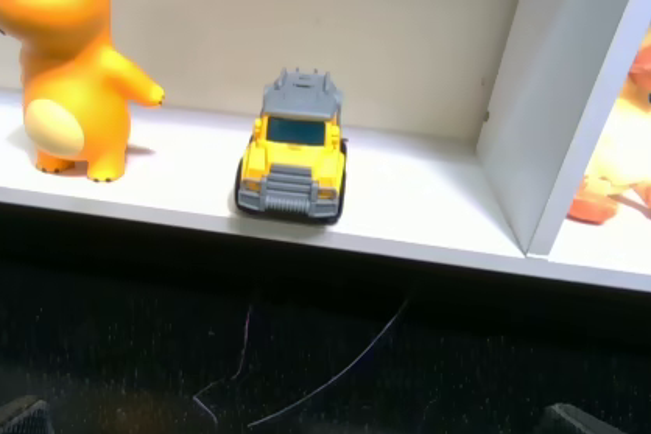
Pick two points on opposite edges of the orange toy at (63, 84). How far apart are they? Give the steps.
Real size ≈ 7.0 cm
Edge pixels: (23, 98), (131, 63)
Size in the image = √((131 - 23)² + (98 - 63)²) = 114 px
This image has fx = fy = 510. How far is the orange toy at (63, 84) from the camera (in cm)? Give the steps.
Distance = focal length · real size / size in the image = 510 · 7.0 / 114 = 31.3 cm
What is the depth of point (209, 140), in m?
0.405
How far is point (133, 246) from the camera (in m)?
0.441
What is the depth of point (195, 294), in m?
0.392
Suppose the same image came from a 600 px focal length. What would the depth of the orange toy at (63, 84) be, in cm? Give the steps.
Distance = focal length · real size / size in the image = 600 · 7.0 / 114 = 36.8 cm
